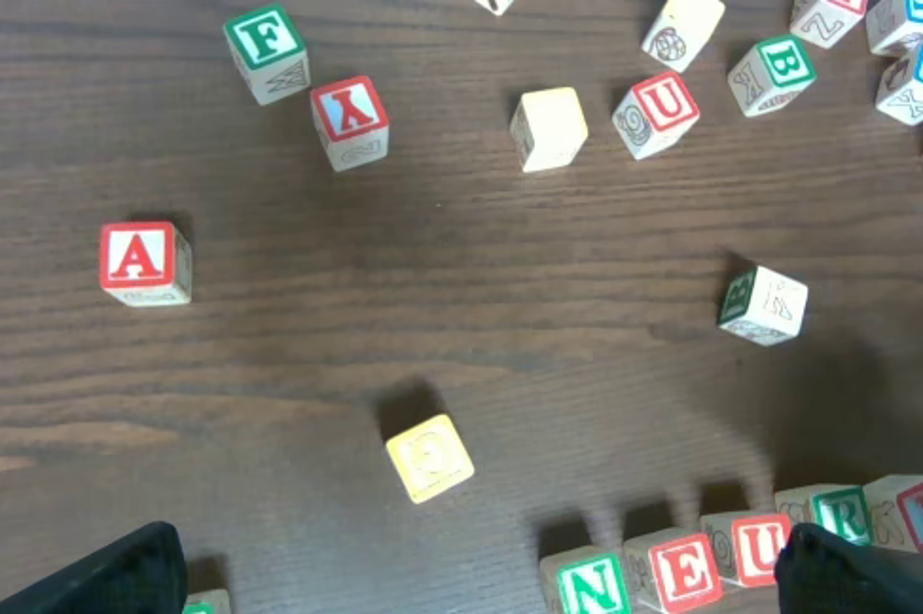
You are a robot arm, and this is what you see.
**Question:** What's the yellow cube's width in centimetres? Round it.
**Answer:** 3 cm

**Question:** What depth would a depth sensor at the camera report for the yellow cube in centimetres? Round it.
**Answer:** 27 cm

